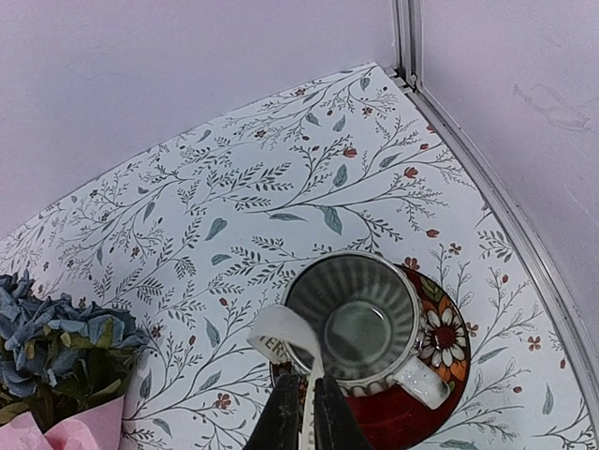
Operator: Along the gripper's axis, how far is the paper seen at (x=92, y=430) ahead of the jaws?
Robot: 1.6 in
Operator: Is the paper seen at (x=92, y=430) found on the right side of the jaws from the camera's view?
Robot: No
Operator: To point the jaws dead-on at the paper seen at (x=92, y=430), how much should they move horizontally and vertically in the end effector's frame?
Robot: 7.4 in to the left and 6.6 in down
